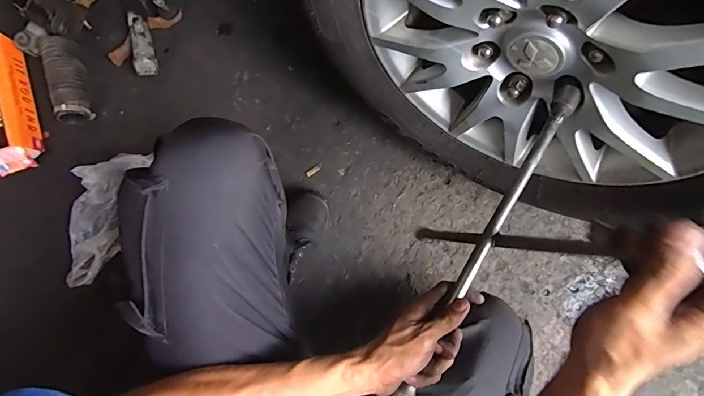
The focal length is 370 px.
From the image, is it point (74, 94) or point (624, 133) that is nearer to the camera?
point (624, 133)

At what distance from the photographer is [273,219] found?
15.61 inches

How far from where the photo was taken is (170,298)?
372 mm

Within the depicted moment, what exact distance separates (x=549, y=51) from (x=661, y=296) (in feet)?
1.07

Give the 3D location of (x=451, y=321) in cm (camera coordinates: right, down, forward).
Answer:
(10.8, 13.3, 40.4)

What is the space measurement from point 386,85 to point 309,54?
1.070 feet

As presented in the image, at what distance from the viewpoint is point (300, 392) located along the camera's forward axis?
0.38m

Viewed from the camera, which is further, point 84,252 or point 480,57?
point 84,252

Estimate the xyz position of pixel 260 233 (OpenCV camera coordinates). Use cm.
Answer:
(-9.3, 3.6, 37.7)

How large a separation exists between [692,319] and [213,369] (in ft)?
1.34

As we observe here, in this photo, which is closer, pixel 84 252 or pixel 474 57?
pixel 474 57

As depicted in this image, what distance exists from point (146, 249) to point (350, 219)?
0.52m

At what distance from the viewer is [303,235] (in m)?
0.75

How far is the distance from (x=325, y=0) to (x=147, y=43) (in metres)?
0.55

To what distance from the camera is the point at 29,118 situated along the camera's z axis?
0.81m

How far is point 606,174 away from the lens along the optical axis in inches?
21.90

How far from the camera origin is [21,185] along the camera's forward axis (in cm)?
81.7

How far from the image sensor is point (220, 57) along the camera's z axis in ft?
3.02

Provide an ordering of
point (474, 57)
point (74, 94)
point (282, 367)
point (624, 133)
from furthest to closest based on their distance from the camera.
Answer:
point (74, 94)
point (474, 57)
point (624, 133)
point (282, 367)

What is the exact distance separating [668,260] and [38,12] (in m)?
1.16

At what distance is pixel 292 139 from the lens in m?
0.88

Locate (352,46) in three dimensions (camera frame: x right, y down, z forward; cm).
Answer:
(0.0, -24.4, 60.2)

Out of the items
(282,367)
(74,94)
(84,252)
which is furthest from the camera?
(74,94)
